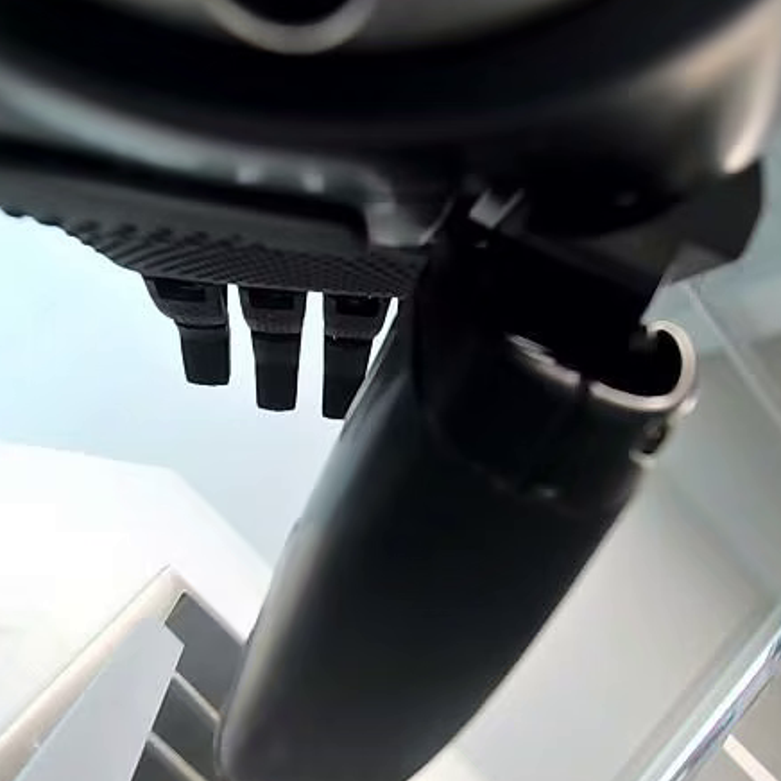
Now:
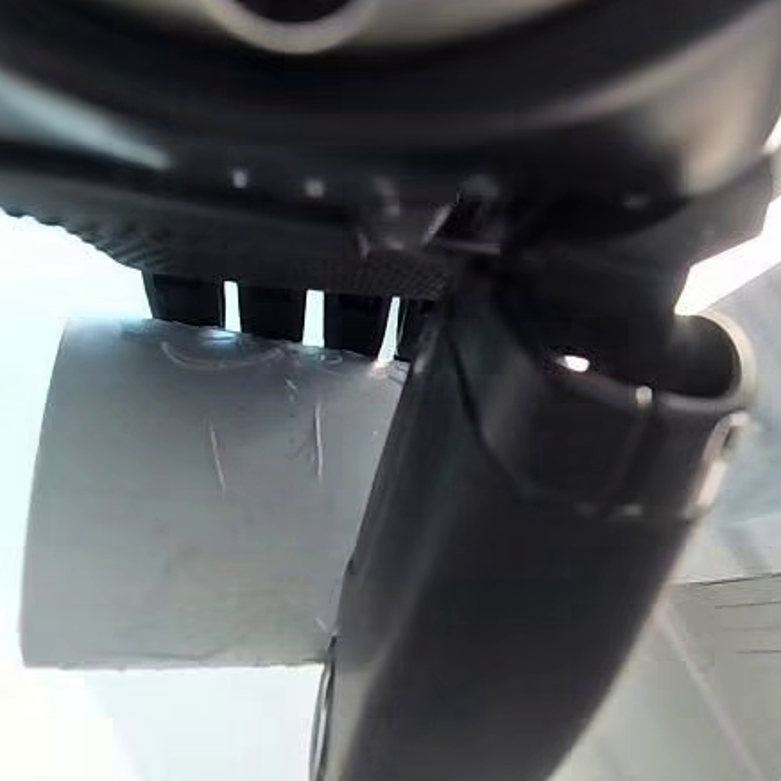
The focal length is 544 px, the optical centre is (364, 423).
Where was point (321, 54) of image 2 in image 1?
on the gripper
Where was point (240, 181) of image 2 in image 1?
on the gripper
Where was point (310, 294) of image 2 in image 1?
on the gripper
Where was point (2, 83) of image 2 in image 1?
on the gripper
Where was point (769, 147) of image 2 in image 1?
on the gripper
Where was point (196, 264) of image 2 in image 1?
on the gripper
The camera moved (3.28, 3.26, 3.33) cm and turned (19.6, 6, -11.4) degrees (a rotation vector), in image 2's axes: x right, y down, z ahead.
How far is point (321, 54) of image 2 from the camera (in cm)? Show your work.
Match in image 1: it moves with the camera, so can't triangulate
Depth by eye ~ 4.1 cm
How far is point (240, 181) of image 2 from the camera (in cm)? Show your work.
Match in image 1: it moves with the camera, so can't triangulate
Depth by eye ~ 4.8 cm
